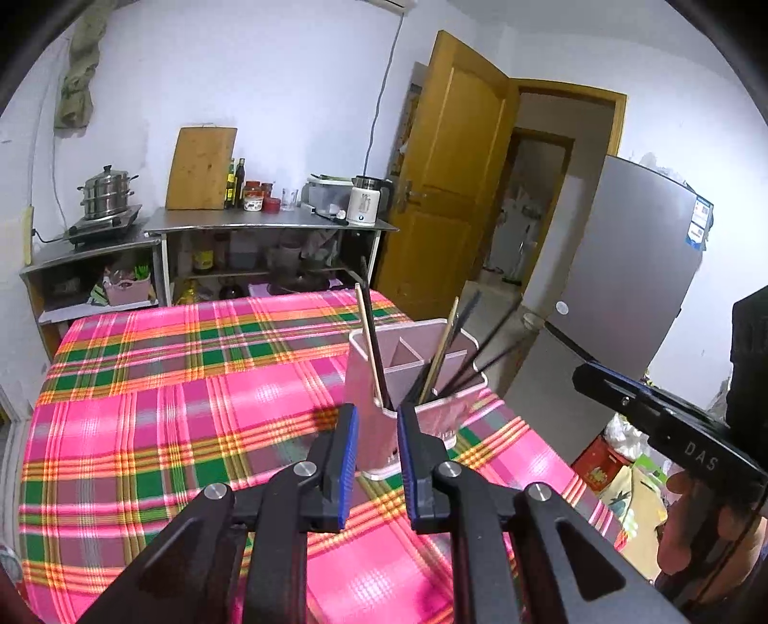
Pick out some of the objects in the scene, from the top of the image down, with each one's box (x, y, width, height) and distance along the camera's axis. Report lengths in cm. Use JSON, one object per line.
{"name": "wooden door", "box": [375, 31, 144, 289], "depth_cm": 141.5}
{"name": "wooden cutting board", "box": [166, 127, 71, 83], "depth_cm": 110.1}
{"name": "white electric kettle", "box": [347, 176, 47, 51], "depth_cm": 127.8}
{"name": "clear plastic container", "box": [308, 176, 45, 39], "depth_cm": 139.7}
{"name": "clear plastic container", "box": [229, 230, 30, 40], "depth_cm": 138.5}
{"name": "chopstick", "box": [355, 283, 38, 127], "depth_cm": 23.0}
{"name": "chopstick", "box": [404, 290, 77, 114], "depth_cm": 32.2}
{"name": "chopstick", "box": [417, 297, 42, 108], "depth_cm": 30.5}
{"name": "pink plastic utensil holder", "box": [345, 319, 143, 161], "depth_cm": 34.2}

